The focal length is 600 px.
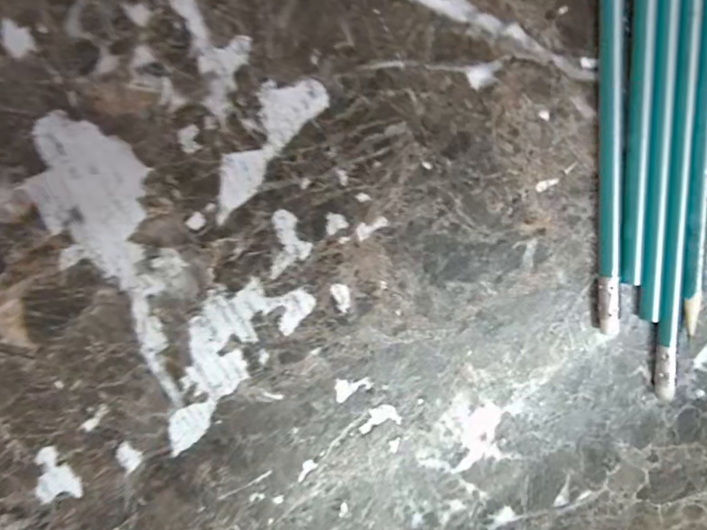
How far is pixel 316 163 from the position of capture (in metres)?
0.19

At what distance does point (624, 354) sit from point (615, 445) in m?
0.03

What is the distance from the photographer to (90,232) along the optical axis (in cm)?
19.5

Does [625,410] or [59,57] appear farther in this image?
[625,410]

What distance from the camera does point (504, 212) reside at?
196mm

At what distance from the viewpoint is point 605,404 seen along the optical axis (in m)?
0.21

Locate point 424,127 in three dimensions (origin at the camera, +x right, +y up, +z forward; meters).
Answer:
(0.023, 0.040, 0.191)

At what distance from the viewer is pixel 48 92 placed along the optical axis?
0.19 m

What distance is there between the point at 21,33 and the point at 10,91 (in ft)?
0.05

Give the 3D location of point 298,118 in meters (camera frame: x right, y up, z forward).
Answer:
(-0.016, 0.041, 0.190)

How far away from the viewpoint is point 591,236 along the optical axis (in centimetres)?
19.7

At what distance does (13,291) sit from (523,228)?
160 mm

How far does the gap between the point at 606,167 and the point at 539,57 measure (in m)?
0.04

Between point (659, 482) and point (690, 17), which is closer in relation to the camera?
point (690, 17)

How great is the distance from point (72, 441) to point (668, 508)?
8.47 inches

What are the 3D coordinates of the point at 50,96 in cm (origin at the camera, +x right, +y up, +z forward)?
(-8.5, 4.5, 18.9)

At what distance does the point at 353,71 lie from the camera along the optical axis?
18.8 cm

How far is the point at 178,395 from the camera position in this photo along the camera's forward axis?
0.20 m

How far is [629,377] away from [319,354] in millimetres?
111

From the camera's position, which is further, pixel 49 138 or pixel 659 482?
pixel 659 482

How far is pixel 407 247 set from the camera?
197mm
